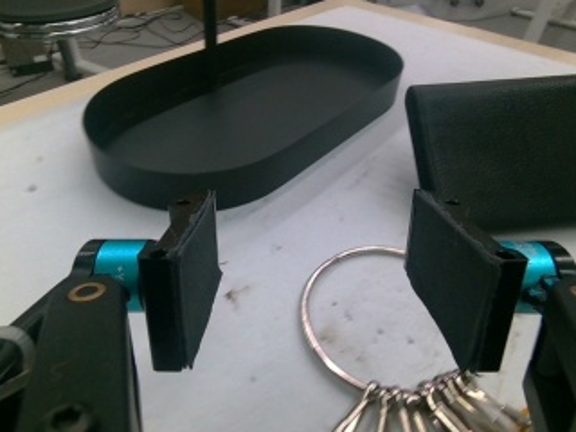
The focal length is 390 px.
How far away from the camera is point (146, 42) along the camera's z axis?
6.754 feet

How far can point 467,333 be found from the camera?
0.272 feet

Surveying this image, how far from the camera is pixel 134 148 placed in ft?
0.921

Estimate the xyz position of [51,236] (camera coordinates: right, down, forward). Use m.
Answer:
(-0.133, 0.012, 0.214)

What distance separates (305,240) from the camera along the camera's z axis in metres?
0.225

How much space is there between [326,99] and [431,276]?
28.7 centimetres

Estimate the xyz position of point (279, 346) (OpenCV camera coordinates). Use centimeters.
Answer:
(-0.4, 5.8, 17.5)

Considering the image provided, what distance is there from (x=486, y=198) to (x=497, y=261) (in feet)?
0.592

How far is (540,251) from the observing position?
8.4 centimetres

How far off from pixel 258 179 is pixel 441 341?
133mm

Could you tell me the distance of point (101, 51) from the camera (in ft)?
6.361

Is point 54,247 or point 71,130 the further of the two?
point 71,130

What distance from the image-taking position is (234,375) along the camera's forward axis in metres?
0.164

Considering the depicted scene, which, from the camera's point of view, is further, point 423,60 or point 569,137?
point 423,60

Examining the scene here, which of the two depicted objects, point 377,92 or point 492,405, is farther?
point 377,92

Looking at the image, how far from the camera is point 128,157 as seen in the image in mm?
272

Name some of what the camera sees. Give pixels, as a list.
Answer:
- steel ring (306, 292)

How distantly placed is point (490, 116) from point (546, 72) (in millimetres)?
270
